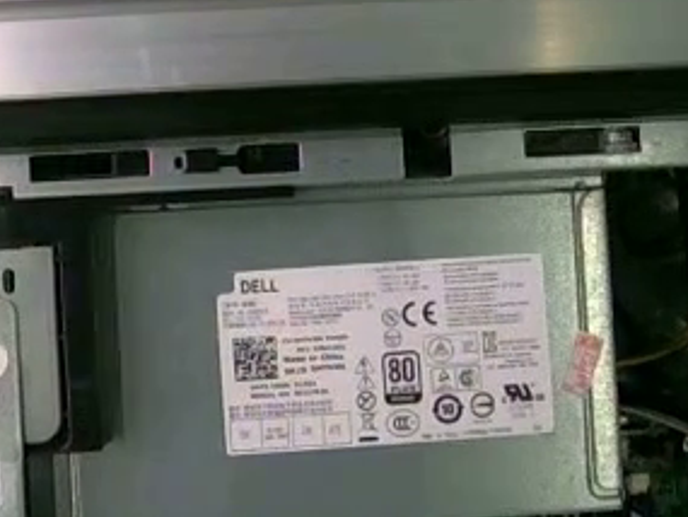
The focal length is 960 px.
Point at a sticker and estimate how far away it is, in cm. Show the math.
Location: (375, 353)
Edges: (220, 365), (547, 343)
Size in pixels = √((547 - 220)² + (365 - 343)²) = 328 px
Physical size ≈ 7.7 cm
Depth = focal length · physical size / size in pixels = 960 · 7.7 / 328 = 22.5 cm
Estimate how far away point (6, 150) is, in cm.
21.4
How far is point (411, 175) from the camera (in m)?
0.216
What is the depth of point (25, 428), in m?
0.210
